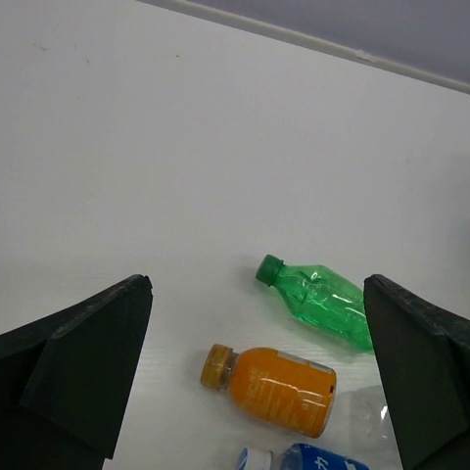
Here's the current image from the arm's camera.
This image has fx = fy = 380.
Is the width of the bottle seen at (282, 389) above 3 cm? Format: JSON
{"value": true}
Of the two, the bottle seen at (282, 389) and the cap seen at (266, 273), which is closest to the camera? Format: JSON
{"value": "bottle"}
If you measured the bottle seen at (282, 389) with a tape, what would you get along its longest side? [cm] Format: JSON
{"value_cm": 11.6}
Estimate, in the real 3D scene, the distance from the bottle seen at (282, 389) to the cap seen at (266, 273). [cm] Format: JSON
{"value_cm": 11.9}
